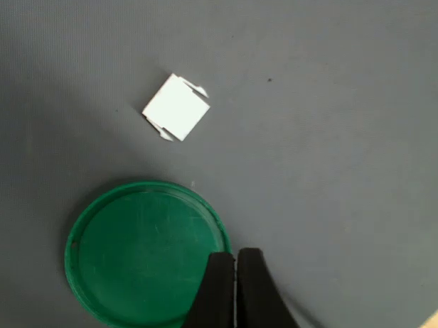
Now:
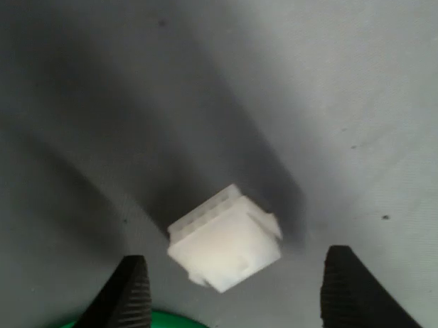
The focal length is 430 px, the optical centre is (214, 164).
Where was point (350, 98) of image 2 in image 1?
[220, 7]
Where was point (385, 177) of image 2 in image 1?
[259, 52]
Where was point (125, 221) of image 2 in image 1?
[117, 111]
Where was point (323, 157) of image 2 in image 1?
[219, 46]
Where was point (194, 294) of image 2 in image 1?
[170, 160]
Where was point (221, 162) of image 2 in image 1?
[162, 60]
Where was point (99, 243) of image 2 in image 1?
[105, 130]
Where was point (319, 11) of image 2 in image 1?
out of view
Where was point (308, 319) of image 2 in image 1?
[250, 168]
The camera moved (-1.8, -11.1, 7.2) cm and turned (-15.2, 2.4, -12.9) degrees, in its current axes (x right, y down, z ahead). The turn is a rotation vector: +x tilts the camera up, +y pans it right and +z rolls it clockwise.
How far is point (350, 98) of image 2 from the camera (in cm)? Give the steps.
Match in image 1: (220, 7)
Lens distortion: small
Without the rotation = (220, 7) rotated by (15.2, -2.4, 12.9) degrees = (256, -134)
Parallax in y = -134 - 98 = -232 px
Pixels from centre = -134 - 164 = -298 px
Depth = (focal length * move down - pixels from centre * move ahead) / parallax = (430 * (-11.1) - (-298) * 7.2) / (-232) = (-4773 - (-2145.6)) / (-232) = -2627.4 / (-232) = 11.3 cm
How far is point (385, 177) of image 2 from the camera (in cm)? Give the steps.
Match in image 1: (259, 52)
Lens distortion: small
Without the rotation = (259, 52) rotated by (15.2, -2.4, 12.9) degrees = (285, -67)
Parallax in y = -67 - 177 = -244 px
Pixels from centre = -67 - 164 = -231 px
Depth = (focal length * move down - pixels from centre * move ahead) / parallax = (430 * (-11.1) - (-231) * 7.2) / (-244) = (-4773 - (-1663.2)) / (-244) = -3109.8 / (-244) = 12.7 cm
